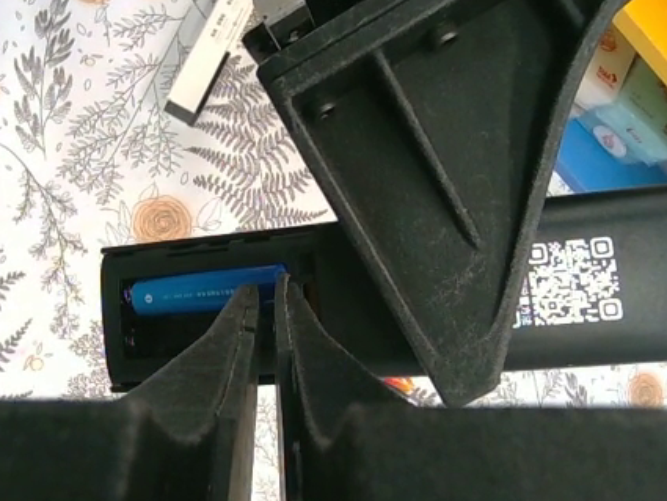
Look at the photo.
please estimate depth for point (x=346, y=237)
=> About 0.152 m.
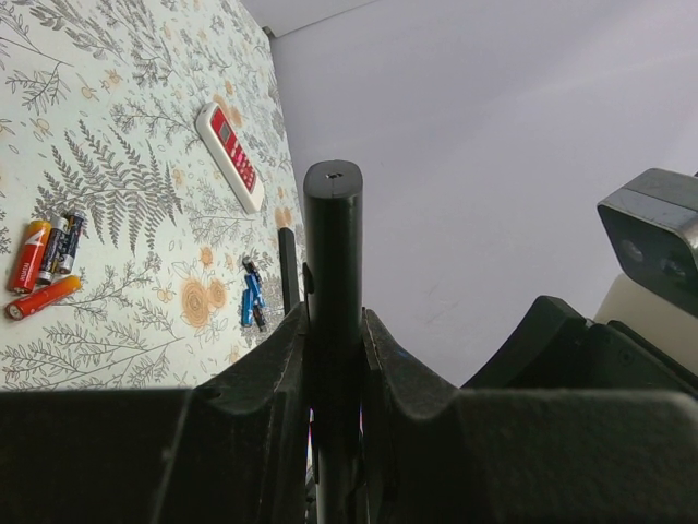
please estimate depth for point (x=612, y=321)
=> About 0.171 m.
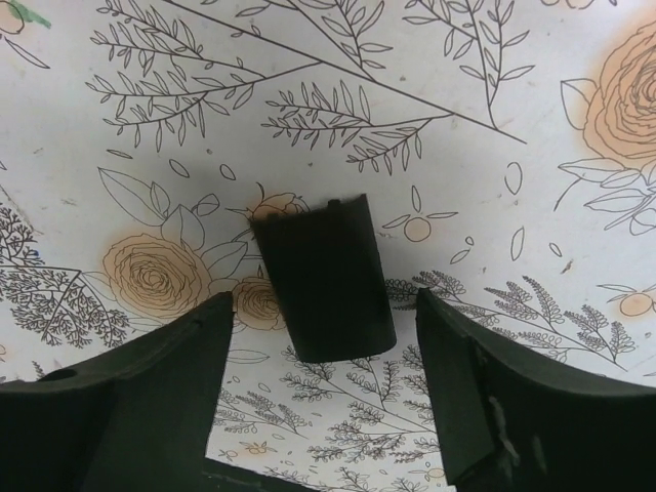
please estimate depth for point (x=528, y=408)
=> About 0.067 m.
